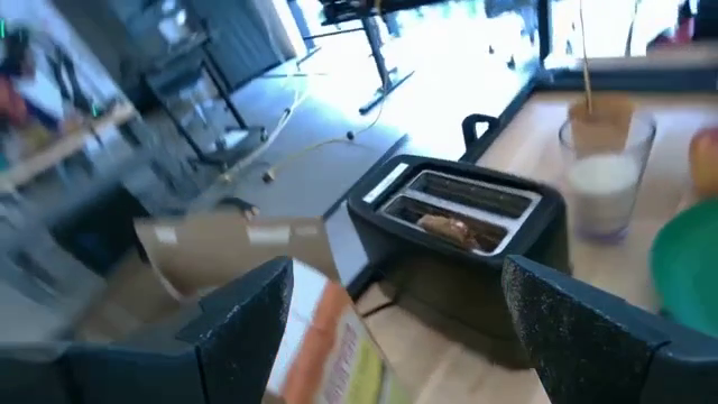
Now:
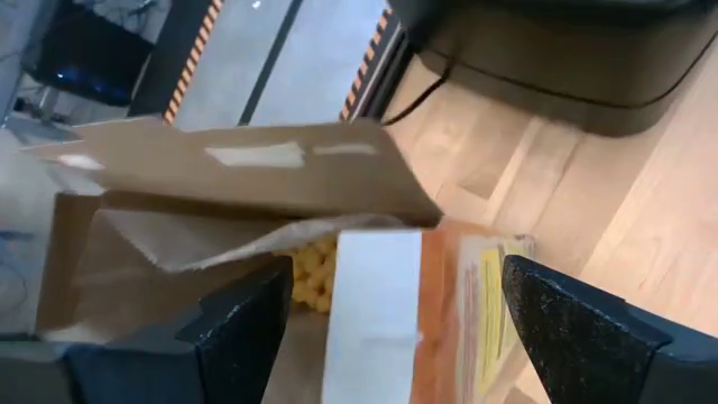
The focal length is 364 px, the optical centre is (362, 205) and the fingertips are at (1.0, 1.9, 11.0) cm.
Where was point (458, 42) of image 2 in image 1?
[404, 278]
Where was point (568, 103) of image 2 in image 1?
[480, 338]
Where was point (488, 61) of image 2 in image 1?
[422, 293]
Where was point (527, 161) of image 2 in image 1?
[444, 382]
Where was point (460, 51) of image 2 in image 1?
[405, 283]
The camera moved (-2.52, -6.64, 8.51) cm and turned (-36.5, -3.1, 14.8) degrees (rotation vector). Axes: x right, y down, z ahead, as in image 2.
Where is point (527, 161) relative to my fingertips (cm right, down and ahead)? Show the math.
Match in image 1: (444, 382)
Lens distortion: small
With the camera's turn undone = (444, 382) rotated by (36.5, 3.1, -14.8) degrees = (470, 113)
Parallax in x = 470 - 527 = -57 px
Pixels from centre = 470 - 362 = 108 px
Depth = (focal length * move right - pixels from centre * move ahead) / parallax = (364 * (-2.52) - 108 * 8.51) / (-57) = (-917.28 - 919.08) / (-57) = -1836.36 / (-57) = 32.2 cm
Right of the camera ≈ 14.8 cm
Down from the camera ≈ -4.0 cm
Offset = (right, down, depth) - fingertips = (14.8, -4.0, 32.2) - (1.0, 1.9, 11.0) = (13.8, -5.9, 21.2) cm
If I closed now, would that point be between the fingertips? no
